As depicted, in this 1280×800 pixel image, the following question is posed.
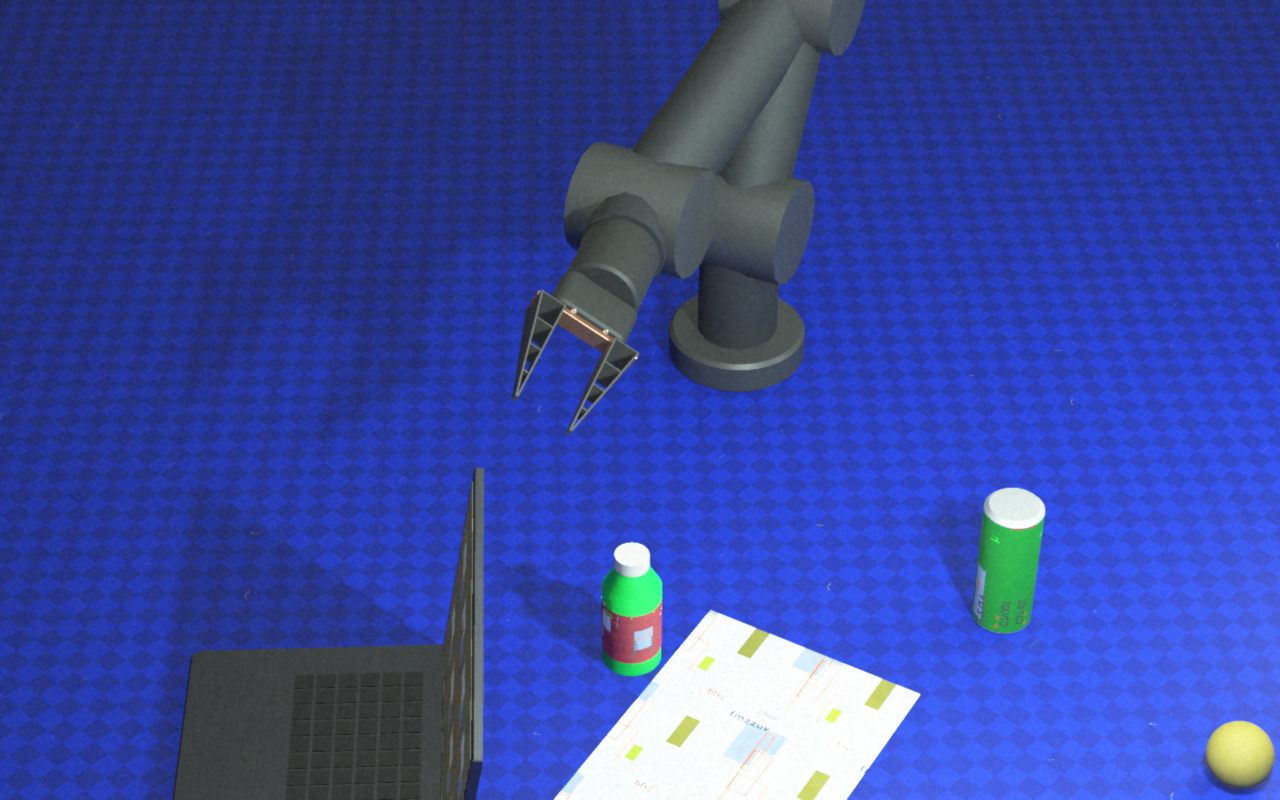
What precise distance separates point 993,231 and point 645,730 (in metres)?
0.84

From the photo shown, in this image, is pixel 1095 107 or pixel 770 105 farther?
pixel 1095 107

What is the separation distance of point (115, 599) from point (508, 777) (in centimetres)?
42.6

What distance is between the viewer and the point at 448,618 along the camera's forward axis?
2.26 m

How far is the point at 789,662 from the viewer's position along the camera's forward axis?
90.38 inches

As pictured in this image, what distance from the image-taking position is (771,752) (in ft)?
7.25

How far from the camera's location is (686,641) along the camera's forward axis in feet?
7.60

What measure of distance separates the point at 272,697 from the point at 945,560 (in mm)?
632

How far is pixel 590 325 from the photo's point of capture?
2287 millimetres

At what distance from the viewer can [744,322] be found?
8.449ft

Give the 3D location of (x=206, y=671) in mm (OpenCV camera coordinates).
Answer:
(-379, 238, 2266)

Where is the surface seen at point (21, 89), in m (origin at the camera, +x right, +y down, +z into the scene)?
(-0.725, -0.364, 3.038)

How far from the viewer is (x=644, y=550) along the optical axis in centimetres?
223.1

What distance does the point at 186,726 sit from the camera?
7.263ft

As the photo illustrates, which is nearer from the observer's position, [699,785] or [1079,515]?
[699,785]

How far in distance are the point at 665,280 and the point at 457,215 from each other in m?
0.26

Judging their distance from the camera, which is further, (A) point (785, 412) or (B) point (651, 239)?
(A) point (785, 412)
